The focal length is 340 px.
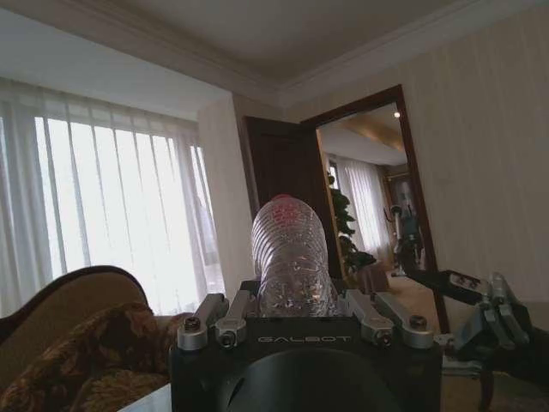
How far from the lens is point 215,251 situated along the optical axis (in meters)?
3.399

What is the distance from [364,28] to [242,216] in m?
1.610

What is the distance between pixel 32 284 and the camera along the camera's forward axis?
6.885 ft

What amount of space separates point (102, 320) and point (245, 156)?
1472 millimetres

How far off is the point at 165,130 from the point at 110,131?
0.565 metres

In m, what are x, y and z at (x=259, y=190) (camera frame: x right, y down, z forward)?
(-0.124, -0.137, 2.482)

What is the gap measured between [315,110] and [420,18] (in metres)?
1.030

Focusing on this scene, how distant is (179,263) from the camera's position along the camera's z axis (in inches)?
118.88

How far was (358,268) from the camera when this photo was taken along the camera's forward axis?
3.533 meters

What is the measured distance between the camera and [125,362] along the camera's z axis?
155.7 cm

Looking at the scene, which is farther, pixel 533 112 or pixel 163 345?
pixel 533 112

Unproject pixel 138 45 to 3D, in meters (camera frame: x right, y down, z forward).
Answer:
(-0.803, -0.954, 1.957)

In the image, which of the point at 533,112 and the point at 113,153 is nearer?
the point at 533,112

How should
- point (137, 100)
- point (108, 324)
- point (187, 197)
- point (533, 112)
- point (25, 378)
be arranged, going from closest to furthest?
1. point (25, 378)
2. point (108, 324)
3. point (533, 112)
4. point (137, 100)
5. point (187, 197)

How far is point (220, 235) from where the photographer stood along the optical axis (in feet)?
9.025

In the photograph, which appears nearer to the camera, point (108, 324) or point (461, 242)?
point (108, 324)

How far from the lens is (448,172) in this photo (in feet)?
7.937

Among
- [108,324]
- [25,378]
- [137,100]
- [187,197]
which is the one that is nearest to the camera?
[25,378]

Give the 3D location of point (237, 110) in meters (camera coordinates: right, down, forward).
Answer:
(-0.305, -0.772, 2.627)

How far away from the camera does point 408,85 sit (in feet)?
8.330

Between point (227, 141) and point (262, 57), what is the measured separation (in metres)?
0.701

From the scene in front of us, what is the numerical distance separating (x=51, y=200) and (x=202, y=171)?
1458 mm

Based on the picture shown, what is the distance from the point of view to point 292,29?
90.05 inches
